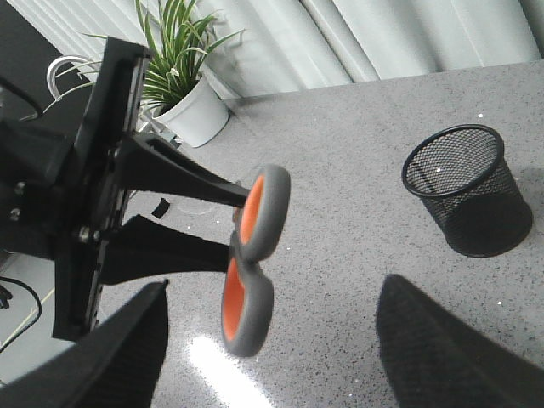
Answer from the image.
Of the two, point [415, 274] and point [215, 20], the farther is point [215, 20].
The depth at point [109, 136] is 21.3 cm.
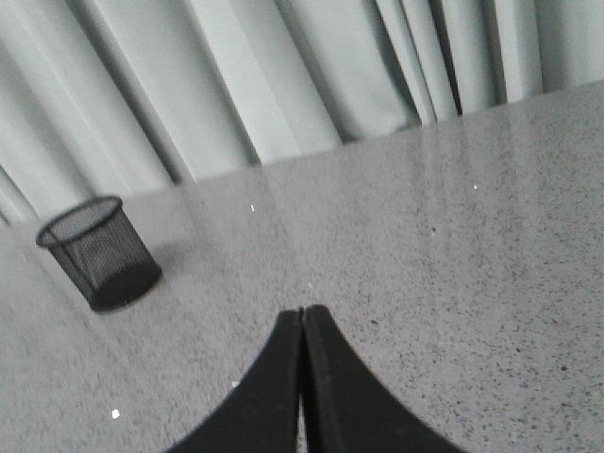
Of the two, point [564, 107] and point [132, 167], the farther is point [132, 167].
The depth at point [34, 411] is 39.7 cm.
